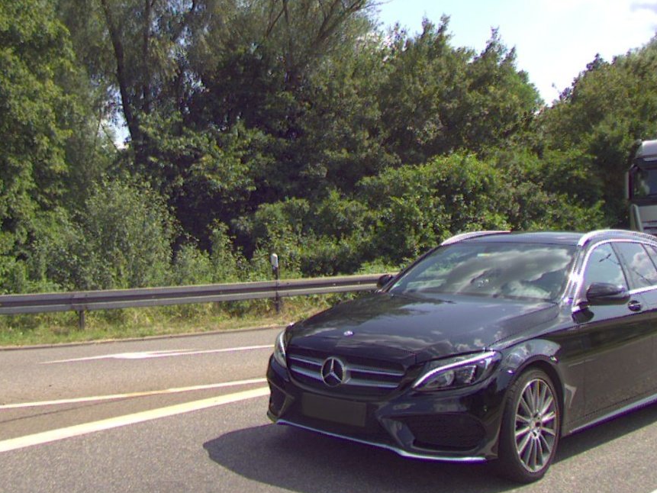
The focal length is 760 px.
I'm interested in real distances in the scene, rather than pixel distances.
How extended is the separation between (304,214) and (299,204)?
45 centimetres

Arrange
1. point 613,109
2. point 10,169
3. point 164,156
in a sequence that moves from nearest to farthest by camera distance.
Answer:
point 10,169 < point 164,156 < point 613,109

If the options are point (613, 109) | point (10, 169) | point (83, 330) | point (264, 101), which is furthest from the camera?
point (613, 109)

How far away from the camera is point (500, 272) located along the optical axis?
6952 millimetres

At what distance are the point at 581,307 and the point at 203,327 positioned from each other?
27.5 ft

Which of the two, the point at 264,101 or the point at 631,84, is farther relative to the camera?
the point at 631,84

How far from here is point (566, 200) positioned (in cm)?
2920

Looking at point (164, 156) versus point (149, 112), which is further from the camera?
point (149, 112)

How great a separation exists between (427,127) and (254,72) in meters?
7.82

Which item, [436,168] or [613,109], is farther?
[613,109]

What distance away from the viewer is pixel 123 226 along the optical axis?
787 inches

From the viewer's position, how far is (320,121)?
30188mm

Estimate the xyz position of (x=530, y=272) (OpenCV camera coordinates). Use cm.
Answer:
(192, 23, 800)

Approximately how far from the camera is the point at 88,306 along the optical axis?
1225 cm

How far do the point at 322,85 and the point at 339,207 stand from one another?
258 inches

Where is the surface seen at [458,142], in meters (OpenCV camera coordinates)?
(4.80, -3.86, 30.57)

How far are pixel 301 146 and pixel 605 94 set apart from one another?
44.9 ft

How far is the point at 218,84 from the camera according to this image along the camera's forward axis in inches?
1212

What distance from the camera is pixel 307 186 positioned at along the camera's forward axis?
28601 mm

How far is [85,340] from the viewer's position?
11785mm

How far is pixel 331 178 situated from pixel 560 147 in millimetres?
9523

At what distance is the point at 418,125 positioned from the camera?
95.7ft

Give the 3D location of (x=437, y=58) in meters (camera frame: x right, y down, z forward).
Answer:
(4.26, -7.32, 31.89)
